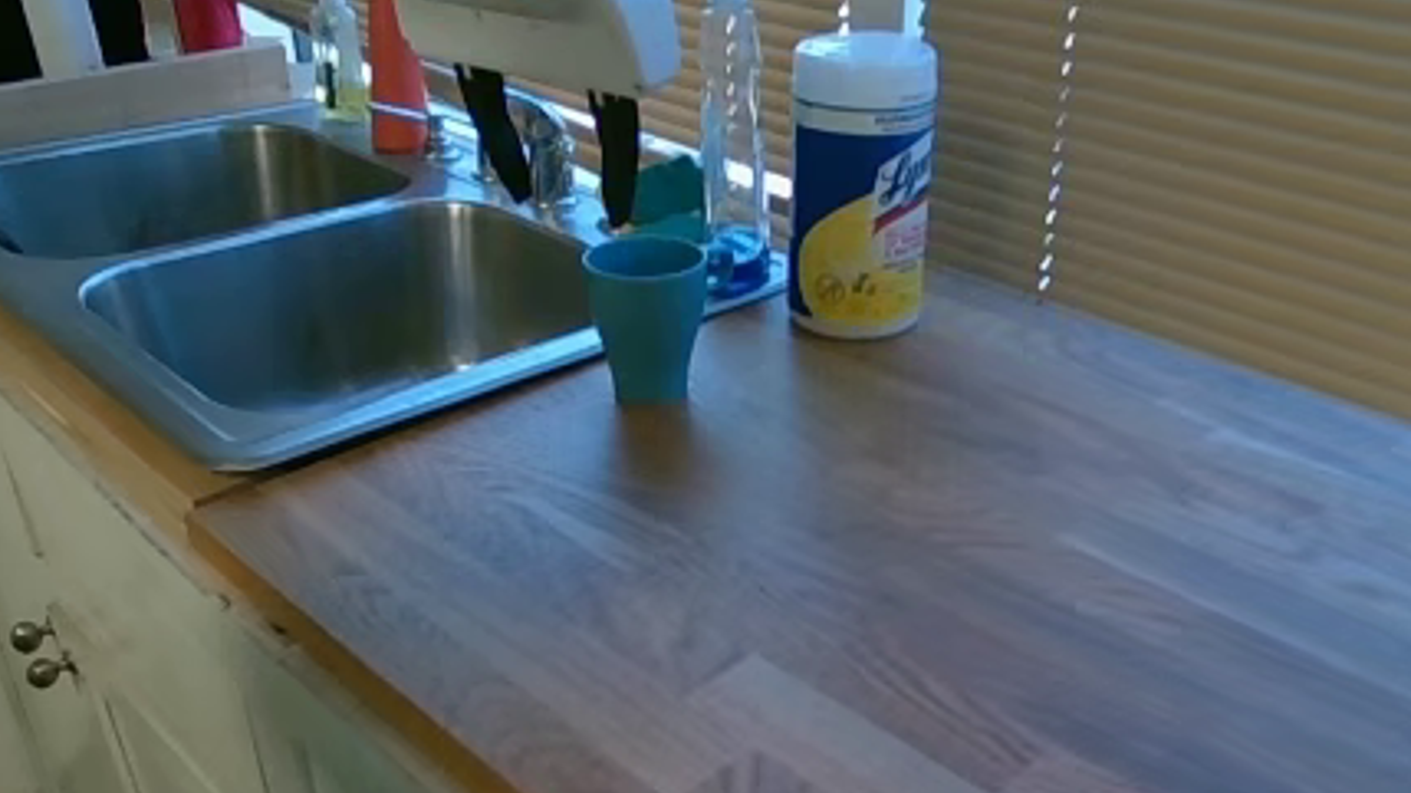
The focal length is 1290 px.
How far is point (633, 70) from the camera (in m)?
0.71
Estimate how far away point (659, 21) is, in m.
0.71
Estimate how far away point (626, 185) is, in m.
0.80
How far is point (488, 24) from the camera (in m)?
0.76
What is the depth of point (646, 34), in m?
0.70
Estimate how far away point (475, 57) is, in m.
0.78
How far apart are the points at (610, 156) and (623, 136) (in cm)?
1.4
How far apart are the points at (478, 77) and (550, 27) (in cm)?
9.0
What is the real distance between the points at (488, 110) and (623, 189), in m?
0.10
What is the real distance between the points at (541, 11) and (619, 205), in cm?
12.4
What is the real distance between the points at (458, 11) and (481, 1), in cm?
2.2
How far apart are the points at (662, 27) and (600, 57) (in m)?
0.04
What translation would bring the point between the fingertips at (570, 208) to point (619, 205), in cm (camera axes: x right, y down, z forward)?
3.6, 0.7, -3.8
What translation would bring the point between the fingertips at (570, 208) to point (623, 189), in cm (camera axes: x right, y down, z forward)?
3.9, -0.2, -4.4
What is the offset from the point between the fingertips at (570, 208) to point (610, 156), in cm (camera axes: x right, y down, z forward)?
3.3, -1.5, -6.6
